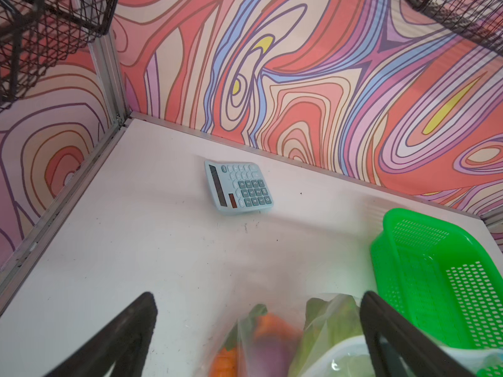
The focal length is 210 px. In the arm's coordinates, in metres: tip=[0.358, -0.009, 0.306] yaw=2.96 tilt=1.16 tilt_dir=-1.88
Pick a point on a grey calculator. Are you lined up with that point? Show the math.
Grey calculator: pixel (235, 179)
Where the gripper would land if lowered straight down: (197, 349)
Gap right in the image: about 0.034 m
Gap up in the image: about 0.287 m
Image right, in the arm's axes = (cos(yaw), sin(yaw)) = (cos(2.96), sin(2.96)) = (-0.984, 0.181)
Image up, in the arm's axes = (-sin(yaw), cos(yaw)) = (-0.181, -0.984)
Move = gap right * image right + gap up * image up = 0.034 * (-0.984, 0.181) + 0.287 * (-0.181, -0.984) = (-0.085, -0.276) m
New position = tip + move = (0.358, -0.009) + (-0.085, -0.276) = (0.273, -0.285) m
Length of the move = sqrt((-0.085)^2 + (-0.276)^2) = 0.289 m
Lined up (within 0.02 m)? 0.289 >= 0.02, so no
